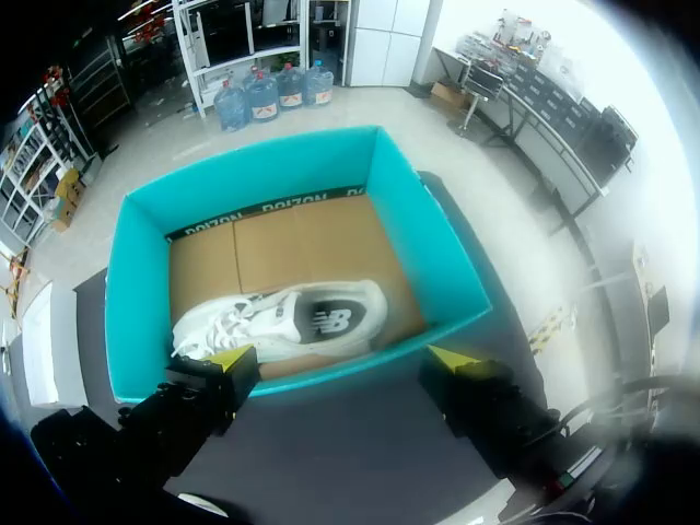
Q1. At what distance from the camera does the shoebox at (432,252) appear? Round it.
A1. 27 centimeters

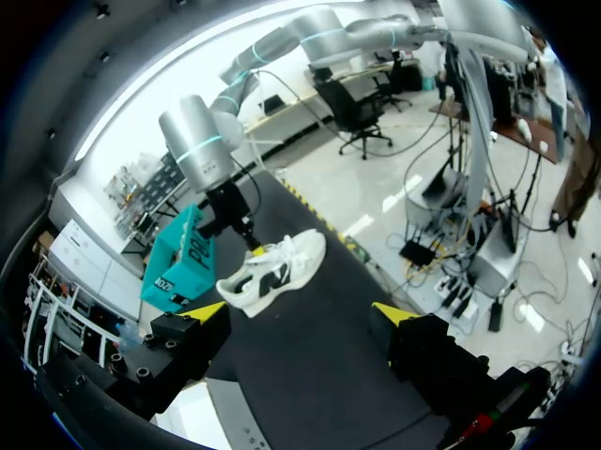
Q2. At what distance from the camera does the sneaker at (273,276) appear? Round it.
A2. 44 centimeters

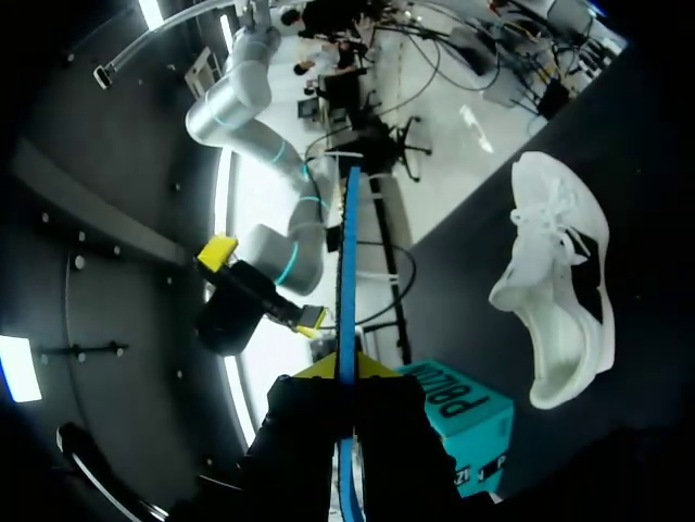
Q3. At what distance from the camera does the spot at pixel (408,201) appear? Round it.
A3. 249 centimeters

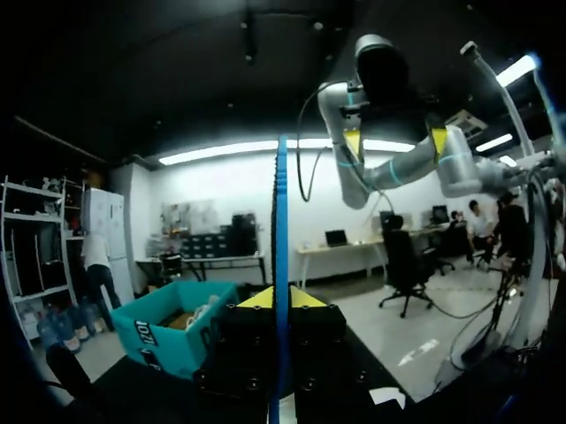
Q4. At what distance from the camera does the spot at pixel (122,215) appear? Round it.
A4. 242 centimeters

